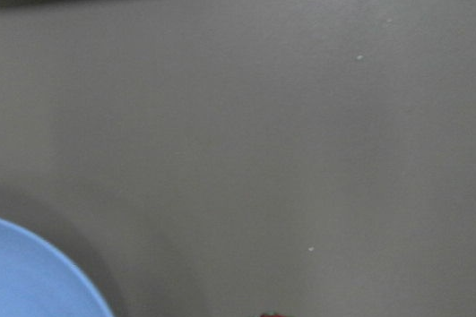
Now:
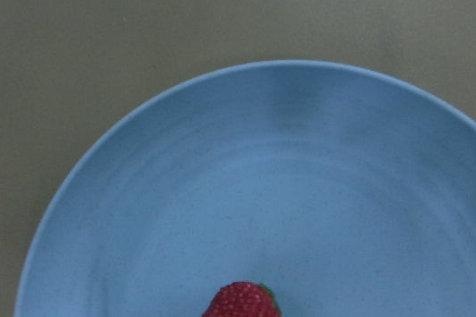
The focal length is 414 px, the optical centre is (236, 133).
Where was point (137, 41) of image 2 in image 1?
out of view
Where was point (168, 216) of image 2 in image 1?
out of view
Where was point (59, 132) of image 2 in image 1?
out of view
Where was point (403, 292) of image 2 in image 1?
out of view
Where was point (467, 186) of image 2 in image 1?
[85, 296]
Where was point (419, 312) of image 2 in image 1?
out of view
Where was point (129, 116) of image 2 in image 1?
out of view
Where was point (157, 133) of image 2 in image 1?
out of view
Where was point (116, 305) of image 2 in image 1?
out of view
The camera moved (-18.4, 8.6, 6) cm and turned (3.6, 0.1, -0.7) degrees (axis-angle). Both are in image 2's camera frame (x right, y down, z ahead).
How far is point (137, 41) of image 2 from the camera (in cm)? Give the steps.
In image 1: out of view, so can't triangulate
Estimated depth: about 21.2 cm
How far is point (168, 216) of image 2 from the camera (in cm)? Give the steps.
In image 1: out of view, so can't triangulate
Estimated depth: about 19.3 cm
